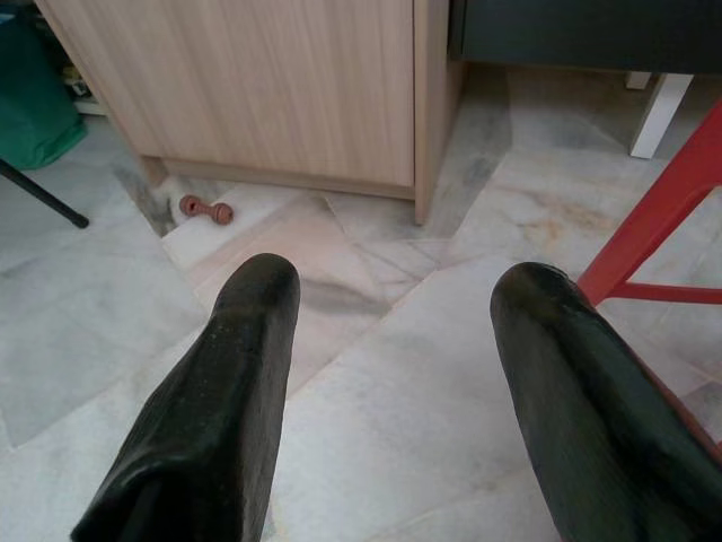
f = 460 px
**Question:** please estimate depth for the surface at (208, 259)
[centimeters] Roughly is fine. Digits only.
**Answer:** 80

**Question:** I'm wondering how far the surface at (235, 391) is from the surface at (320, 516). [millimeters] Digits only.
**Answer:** 556

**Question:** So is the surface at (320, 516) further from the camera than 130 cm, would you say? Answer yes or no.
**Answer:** no

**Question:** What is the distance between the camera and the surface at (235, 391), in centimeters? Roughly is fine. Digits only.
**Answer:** 6

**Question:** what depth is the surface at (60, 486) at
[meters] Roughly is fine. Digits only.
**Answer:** 0.59

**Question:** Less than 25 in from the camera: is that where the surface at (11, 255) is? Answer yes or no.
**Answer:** no

